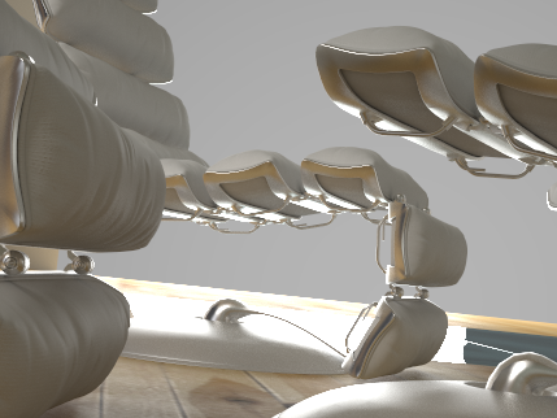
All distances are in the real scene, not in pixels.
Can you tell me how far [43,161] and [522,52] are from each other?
1.53ft

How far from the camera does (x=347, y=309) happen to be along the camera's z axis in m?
6.01

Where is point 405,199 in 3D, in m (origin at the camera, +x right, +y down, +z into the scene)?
(0.22, -0.02, 1.96)

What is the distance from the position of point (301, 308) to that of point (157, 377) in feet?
12.4

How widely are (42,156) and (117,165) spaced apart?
0.13m

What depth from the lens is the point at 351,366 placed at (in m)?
1.83

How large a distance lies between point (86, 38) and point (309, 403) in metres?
1.09

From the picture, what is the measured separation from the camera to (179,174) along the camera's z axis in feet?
6.31

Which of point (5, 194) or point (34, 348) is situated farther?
point (34, 348)

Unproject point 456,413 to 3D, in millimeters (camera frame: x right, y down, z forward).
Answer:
(179, 206, 1143)

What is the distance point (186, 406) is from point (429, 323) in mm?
798

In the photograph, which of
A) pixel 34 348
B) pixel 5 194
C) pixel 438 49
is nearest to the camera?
pixel 5 194

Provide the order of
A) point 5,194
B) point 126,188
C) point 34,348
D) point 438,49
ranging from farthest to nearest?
point 438,49 → point 126,188 → point 34,348 → point 5,194

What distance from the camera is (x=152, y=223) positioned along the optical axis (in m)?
1.22

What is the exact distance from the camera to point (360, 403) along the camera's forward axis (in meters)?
1.21

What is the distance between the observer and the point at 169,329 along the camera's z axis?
203 cm

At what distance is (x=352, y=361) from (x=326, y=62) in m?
0.80

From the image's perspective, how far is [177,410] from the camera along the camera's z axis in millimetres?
1326

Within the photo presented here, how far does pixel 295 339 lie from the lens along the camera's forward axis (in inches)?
82.1

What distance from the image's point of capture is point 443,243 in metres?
1.92

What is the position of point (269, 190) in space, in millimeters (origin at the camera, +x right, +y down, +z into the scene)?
(-14, -31, 1948)
